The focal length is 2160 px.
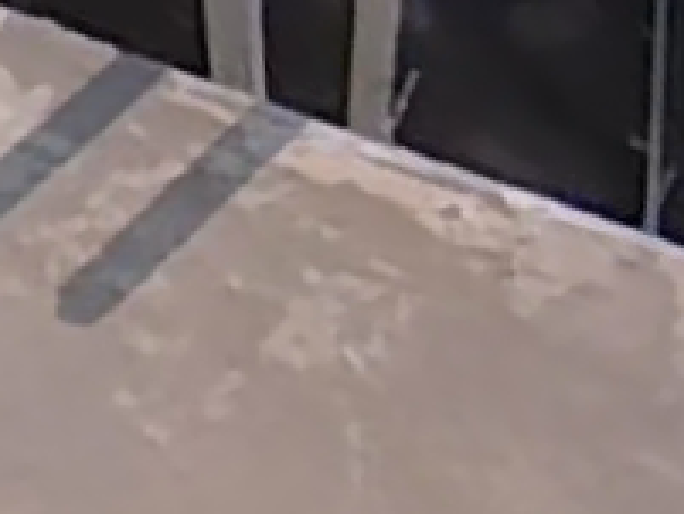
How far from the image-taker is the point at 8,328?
1644mm

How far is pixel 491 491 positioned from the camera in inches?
63.75

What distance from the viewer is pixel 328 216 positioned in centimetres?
175.4

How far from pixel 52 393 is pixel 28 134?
9.52 inches

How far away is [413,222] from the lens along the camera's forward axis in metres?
1.76

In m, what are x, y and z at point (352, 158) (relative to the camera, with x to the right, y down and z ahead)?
(0.008, -0.082, 1.812)

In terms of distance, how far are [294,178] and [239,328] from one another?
17.4 centimetres

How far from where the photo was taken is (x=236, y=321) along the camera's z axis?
1.67 m

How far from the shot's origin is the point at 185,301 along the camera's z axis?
167.6 cm

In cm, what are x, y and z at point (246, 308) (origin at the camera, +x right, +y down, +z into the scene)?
(-7.4, 3.9, 167.5)

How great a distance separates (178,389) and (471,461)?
226 mm

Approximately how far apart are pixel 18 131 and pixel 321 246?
0.27 meters

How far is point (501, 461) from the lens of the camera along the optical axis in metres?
1.64

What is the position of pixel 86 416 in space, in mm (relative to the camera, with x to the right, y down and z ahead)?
(-191, 120, 1612)

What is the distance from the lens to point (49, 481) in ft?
5.15

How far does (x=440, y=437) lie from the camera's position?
1637 millimetres
